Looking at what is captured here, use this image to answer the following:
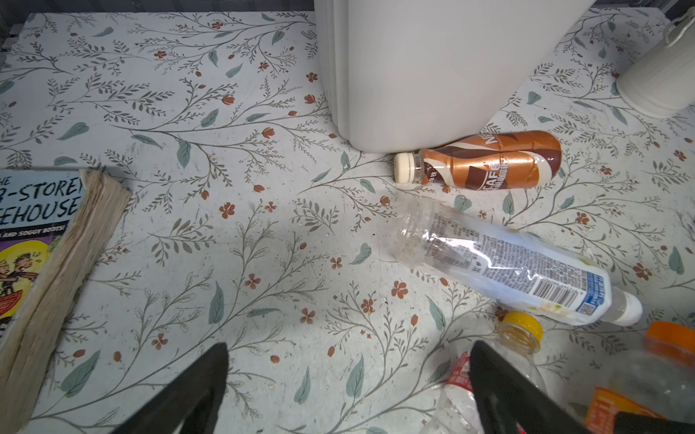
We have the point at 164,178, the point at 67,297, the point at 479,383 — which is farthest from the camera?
the point at 164,178

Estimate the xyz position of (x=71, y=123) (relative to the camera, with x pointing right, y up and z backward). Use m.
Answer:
(-0.328, 0.104, -0.289)

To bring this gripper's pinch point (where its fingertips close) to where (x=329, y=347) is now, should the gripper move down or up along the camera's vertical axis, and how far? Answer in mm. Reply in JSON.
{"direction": "down", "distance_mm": 60}

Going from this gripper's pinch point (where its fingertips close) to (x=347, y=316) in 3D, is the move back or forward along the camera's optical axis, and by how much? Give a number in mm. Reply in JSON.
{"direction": "forward", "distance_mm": 139}

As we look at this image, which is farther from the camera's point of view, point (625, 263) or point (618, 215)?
point (618, 215)

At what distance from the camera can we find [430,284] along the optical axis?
0.251 m

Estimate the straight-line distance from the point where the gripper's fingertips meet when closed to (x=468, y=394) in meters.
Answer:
0.141

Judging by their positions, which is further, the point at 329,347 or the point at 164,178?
the point at 164,178

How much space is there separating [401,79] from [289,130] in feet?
0.540

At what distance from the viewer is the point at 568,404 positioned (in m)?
0.220

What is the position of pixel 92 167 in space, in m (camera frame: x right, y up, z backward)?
(-0.282, 0.051, -0.270)

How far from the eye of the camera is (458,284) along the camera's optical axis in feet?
0.832

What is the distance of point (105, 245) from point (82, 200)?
44 mm

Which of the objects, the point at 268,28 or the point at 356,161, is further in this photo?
the point at 268,28

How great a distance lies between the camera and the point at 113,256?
0.778 feet

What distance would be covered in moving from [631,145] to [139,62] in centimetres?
69.4

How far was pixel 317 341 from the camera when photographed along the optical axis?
0.223 m

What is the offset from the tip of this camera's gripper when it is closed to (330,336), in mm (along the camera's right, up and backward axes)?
(-15, -53, -131)

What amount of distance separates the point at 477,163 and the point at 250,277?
0.833 ft

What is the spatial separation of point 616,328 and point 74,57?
28.17 inches

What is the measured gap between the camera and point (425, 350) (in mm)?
227

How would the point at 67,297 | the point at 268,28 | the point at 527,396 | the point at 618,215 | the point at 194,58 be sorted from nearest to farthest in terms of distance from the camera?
the point at 527,396, the point at 67,297, the point at 618,215, the point at 194,58, the point at 268,28

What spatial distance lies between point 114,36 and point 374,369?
0.528 meters

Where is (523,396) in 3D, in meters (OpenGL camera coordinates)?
(0.049, -0.046, -0.068)

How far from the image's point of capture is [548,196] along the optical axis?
30.2cm

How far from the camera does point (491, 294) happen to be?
21.5cm

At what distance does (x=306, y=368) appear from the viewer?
21.5 centimetres
